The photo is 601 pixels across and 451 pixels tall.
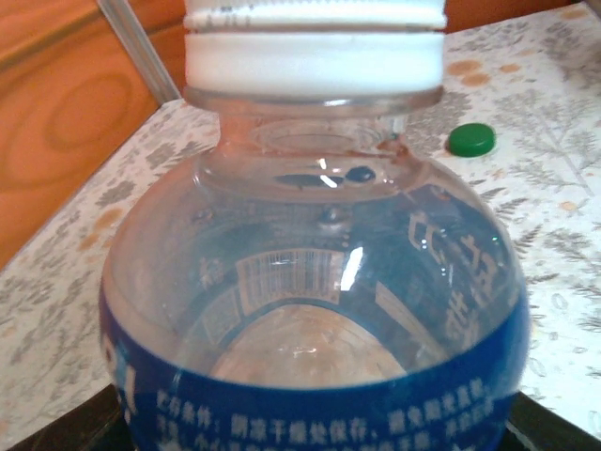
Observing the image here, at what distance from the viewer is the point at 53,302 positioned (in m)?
0.38

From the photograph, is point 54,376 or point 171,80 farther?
point 171,80

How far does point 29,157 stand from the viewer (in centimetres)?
54.8

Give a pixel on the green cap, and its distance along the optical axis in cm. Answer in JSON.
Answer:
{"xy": [470, 139], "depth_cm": 32.8}

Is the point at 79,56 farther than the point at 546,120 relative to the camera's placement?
Yes

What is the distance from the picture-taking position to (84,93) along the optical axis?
0.64 metres

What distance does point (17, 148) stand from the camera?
20.96 inches

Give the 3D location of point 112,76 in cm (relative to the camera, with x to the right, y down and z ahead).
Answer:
(-35.8, -28.0, 68.7)

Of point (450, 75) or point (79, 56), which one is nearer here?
point (450, 75)

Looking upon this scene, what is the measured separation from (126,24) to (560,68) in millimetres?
712

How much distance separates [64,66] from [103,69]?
7.7cm

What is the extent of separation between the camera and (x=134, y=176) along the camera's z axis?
0.53 m

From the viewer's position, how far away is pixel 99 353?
303mm

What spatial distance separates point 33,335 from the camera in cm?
34.7

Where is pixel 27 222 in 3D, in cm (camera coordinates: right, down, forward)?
(-40.7, -0.4, 53.9)

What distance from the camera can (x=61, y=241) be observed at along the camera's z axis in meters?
0.46

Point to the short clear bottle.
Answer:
[310, 282]

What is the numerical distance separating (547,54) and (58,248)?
624 mm

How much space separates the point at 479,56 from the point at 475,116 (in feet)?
0.47
